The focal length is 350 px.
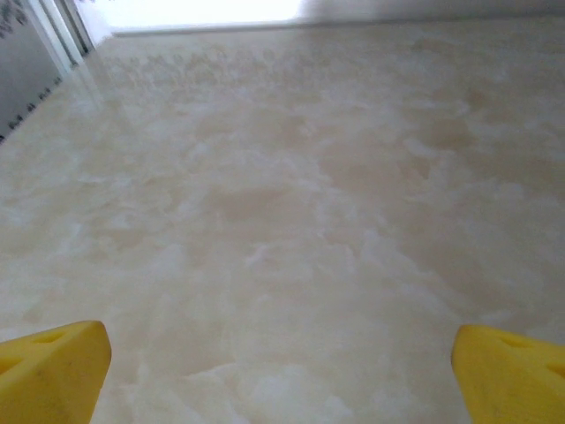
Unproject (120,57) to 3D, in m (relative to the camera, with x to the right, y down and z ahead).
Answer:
(-0.171, -0.172, 0.377)

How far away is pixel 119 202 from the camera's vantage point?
0.741 feet

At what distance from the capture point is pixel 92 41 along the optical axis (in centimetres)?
44.0

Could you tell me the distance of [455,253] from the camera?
18.0cm

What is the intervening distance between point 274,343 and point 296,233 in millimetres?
63

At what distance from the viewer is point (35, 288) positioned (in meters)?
0.188

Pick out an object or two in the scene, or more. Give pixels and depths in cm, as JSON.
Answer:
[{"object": "table", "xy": [282, 221], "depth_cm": 20.4}]

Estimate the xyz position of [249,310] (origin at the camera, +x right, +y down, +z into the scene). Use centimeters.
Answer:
(-1.3, 4.6, 16.9)

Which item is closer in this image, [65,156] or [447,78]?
[65,156]

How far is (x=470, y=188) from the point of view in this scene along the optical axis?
0.683 ft

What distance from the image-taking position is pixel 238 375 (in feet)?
0.489

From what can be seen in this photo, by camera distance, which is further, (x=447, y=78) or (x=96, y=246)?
(x=447, y=78)

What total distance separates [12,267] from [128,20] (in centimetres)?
34.5

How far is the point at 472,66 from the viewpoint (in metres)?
0.300

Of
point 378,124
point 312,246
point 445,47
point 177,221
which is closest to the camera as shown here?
point 312,246

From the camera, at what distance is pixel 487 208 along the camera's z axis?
19.7 centimetres

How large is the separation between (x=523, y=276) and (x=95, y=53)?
1.472ft

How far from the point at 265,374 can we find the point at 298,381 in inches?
0.58
